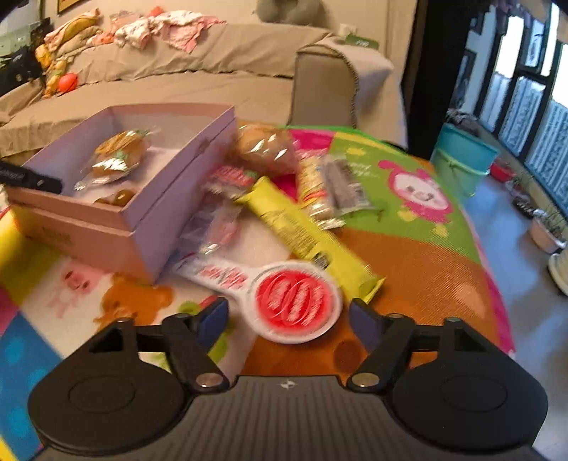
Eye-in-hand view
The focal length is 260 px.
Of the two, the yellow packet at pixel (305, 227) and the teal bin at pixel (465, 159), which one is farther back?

The teal bin.

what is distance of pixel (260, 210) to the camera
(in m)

0.203 m.

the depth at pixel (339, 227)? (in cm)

20.4 cm.

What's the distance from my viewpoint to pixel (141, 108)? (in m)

0.264 m.

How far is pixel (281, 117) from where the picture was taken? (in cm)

65.5 cm.

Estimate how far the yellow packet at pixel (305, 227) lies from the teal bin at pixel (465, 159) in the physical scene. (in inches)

46.8 in.

